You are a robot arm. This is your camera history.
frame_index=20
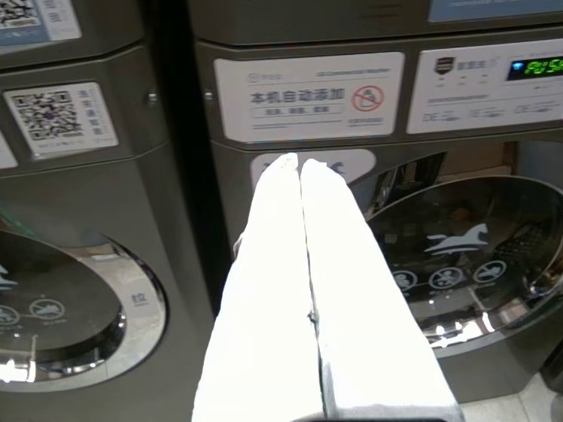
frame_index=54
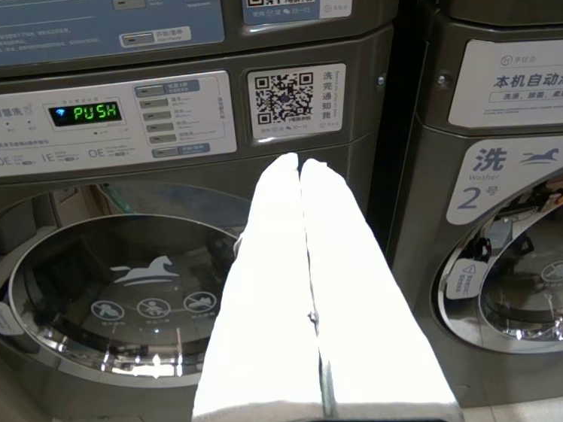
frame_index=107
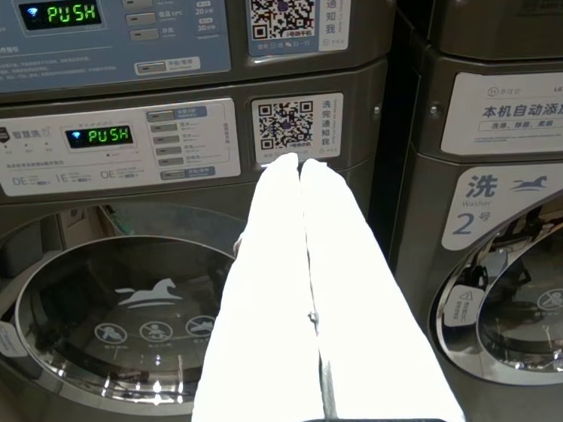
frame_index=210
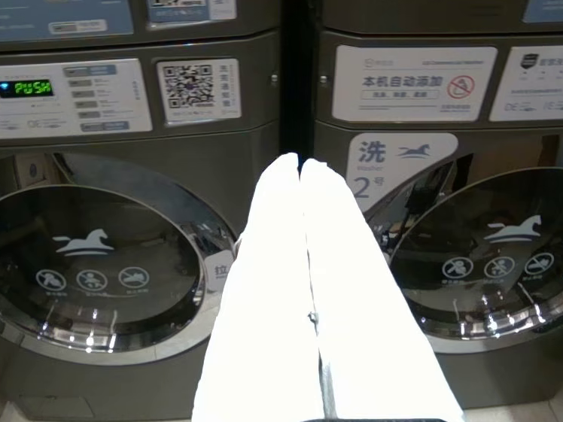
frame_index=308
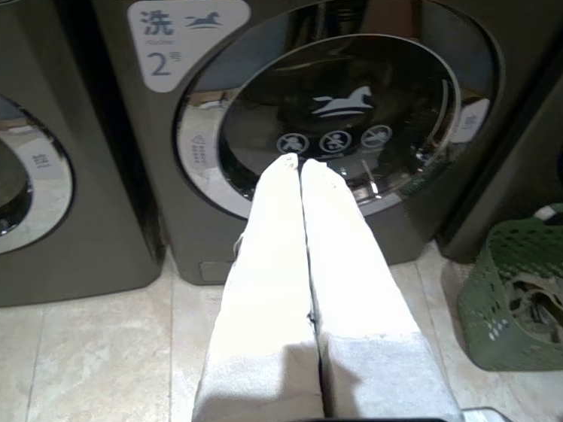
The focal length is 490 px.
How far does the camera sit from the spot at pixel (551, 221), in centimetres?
110.7
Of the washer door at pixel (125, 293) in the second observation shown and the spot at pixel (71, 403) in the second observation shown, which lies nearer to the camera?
washer door at pixel (125, 293) in the second observation shown
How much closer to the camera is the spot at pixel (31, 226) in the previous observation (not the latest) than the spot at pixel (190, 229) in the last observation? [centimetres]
26.8
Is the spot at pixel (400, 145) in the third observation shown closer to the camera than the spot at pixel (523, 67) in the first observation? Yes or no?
no
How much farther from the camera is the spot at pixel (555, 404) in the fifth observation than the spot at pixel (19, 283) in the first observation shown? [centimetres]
45.3
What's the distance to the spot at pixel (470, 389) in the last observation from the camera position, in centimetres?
121.3
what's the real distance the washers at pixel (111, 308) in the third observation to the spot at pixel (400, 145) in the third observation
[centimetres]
50.2
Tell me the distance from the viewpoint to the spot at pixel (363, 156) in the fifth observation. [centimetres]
93.6
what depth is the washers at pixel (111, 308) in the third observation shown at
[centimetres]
76.7
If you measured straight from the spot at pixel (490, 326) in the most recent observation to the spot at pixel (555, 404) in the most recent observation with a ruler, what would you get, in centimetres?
31.4
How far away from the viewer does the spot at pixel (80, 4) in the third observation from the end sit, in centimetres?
43.8
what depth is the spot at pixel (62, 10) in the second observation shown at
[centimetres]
41.9
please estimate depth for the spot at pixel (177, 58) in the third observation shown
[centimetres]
48.4
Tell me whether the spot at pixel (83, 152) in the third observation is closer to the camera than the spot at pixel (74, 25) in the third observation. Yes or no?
no
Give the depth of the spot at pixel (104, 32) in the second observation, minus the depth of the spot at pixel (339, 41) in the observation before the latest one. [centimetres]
-17.7
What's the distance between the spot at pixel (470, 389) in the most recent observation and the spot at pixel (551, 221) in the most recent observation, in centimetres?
44.2
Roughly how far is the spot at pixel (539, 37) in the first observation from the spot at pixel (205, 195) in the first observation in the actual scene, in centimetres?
46.6
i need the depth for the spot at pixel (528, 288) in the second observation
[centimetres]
86.3
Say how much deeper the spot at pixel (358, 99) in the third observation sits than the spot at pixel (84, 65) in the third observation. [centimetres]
8.3
